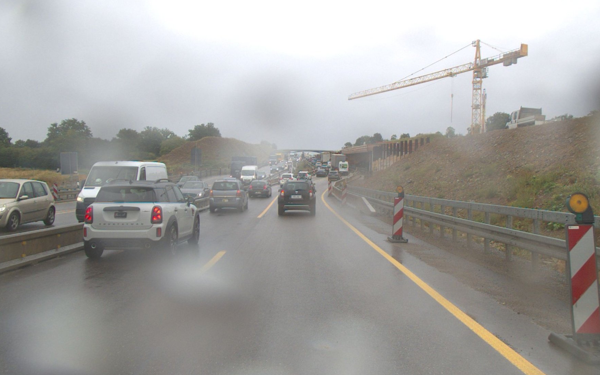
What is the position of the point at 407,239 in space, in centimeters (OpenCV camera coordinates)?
(299, 137, 1534)

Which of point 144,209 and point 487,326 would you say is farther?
point 144,209

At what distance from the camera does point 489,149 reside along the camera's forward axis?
3721 centimetres

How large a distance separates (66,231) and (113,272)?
1143 mm

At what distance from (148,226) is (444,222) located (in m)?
8.35

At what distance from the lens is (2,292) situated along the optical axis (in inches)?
349

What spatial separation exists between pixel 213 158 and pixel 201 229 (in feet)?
56.3

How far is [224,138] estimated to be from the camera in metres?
27.4

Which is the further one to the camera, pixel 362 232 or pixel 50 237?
pixel 362 232

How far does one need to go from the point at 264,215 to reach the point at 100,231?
17.3 metres

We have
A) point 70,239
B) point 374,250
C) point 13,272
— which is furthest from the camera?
point 374,250

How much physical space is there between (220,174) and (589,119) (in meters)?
19.1

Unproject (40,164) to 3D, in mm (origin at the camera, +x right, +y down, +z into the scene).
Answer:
(-4852, -421, 10385)

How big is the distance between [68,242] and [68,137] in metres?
2.83

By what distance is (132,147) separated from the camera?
34.5 feet

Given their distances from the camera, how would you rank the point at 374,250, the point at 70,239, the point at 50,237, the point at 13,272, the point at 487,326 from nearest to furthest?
the point at 487,326
the point at 13,272
the point at 70,239
the point at 50,237
the point at 374,250

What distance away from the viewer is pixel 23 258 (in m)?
9.97

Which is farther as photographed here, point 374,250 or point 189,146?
point 374,250

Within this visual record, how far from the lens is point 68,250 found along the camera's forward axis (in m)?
10.5

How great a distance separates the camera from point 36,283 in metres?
10.2

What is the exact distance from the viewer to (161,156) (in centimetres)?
1070

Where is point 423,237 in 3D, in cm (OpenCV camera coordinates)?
(380, 148, 1700)

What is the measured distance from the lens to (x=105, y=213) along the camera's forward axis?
10.5 metres
